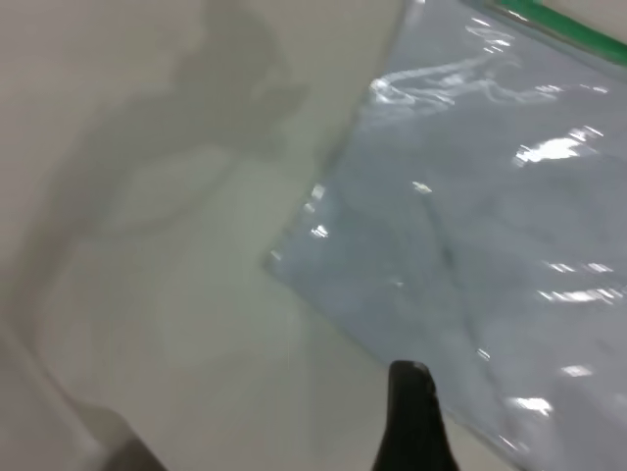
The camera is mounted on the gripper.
### Depth of the spot at pixel x=502, y=139 from the viewer? Round it.
approx. 36cm

### need distance the spot at pixel x=178, y=211 to the spot at pixel x=91, y=449
Round it.
approx. 20cm

### What distance separates the spot at pixel x=449, y=357 from the spot at pixel x=485, y=342? Round it.
approx. 2cm

### please estimate depth for the spot at pixel x=569, y=52
Round it.
approx. 36cm

### Looking at this photo, would you say the spot at pixel x=178, y=211 is nearer to the camera than the spot at pixel x=240, y=408?
no

### How much distance separates the camera from the spot at pixel x=485, y=342? Round it.
approx. 34cm

### I want to know how far the spot at pixel x=91, y=449 is from the camera. Round it.
approx. 47cm

